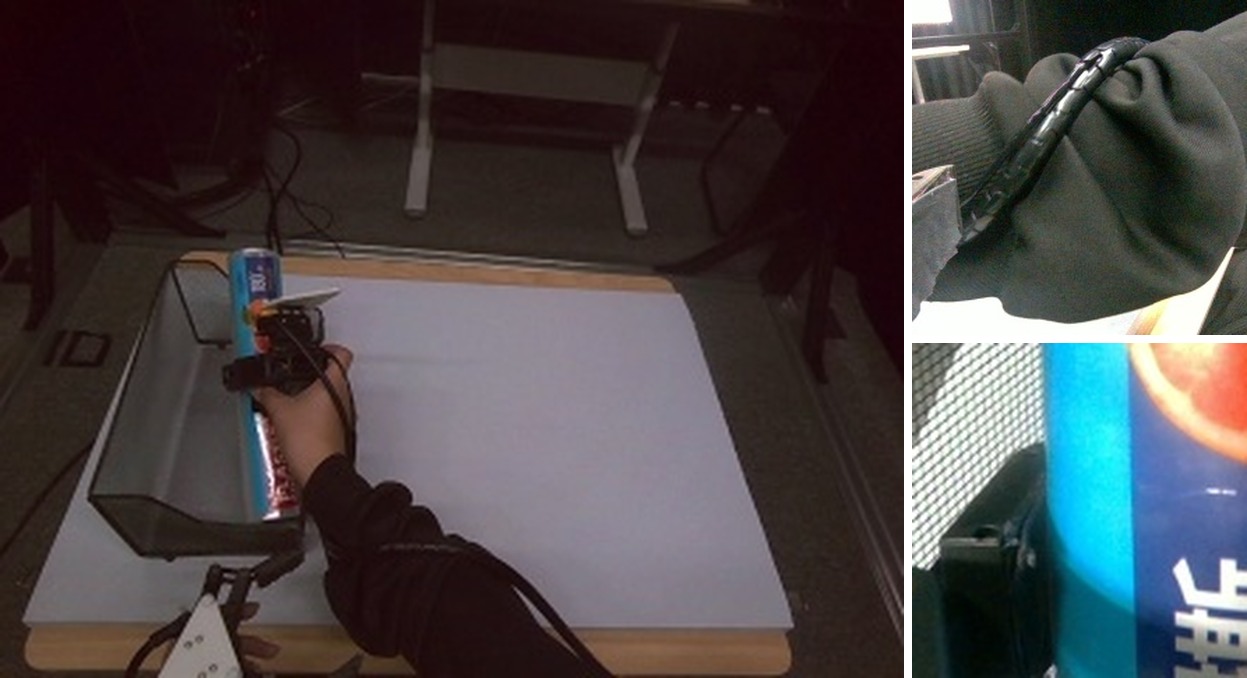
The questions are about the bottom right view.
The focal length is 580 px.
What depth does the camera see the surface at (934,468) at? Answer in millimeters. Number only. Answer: 274
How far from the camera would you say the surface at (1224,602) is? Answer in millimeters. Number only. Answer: 48
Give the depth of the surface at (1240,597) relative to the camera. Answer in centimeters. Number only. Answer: 4.8
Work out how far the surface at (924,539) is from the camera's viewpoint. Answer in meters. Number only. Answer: 0.269
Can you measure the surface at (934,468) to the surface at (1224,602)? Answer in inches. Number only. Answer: 9.4
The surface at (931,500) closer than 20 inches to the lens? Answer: Yes.
